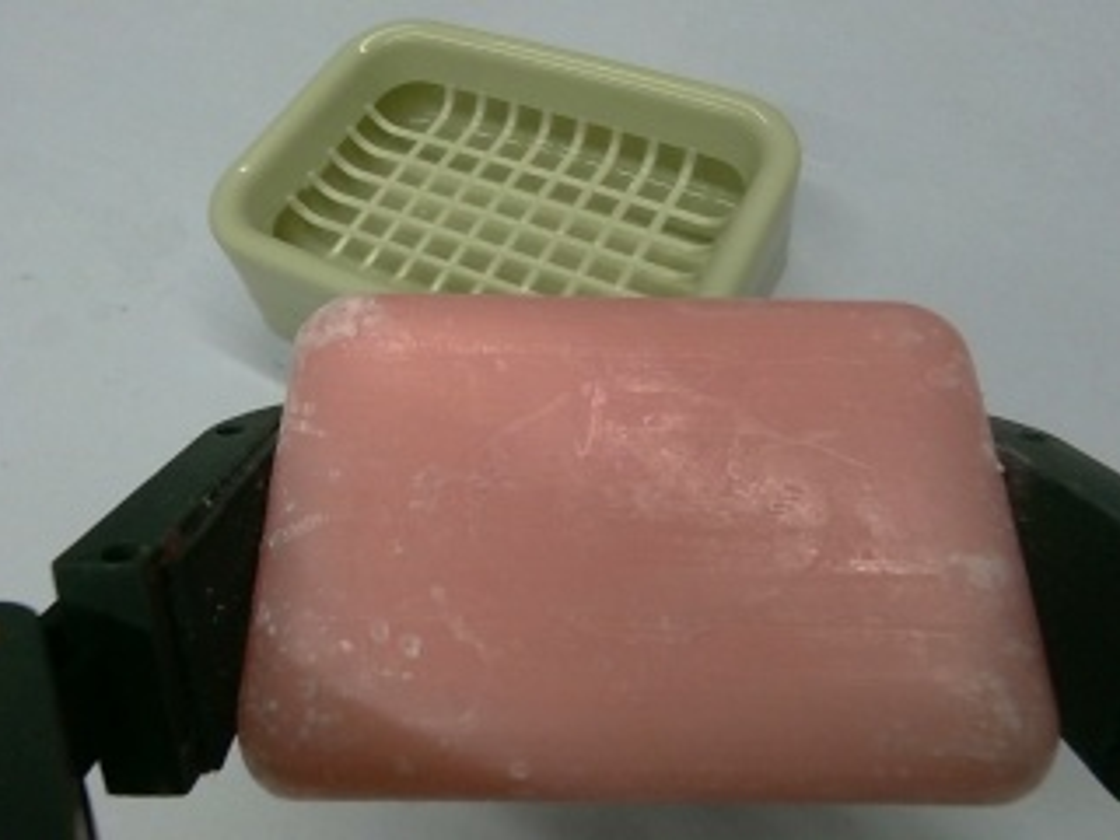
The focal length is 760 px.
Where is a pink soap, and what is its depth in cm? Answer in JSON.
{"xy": [642, 575], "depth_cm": 6.8}
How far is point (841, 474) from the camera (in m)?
0.072
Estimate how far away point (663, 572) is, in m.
0.068
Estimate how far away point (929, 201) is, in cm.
19.1
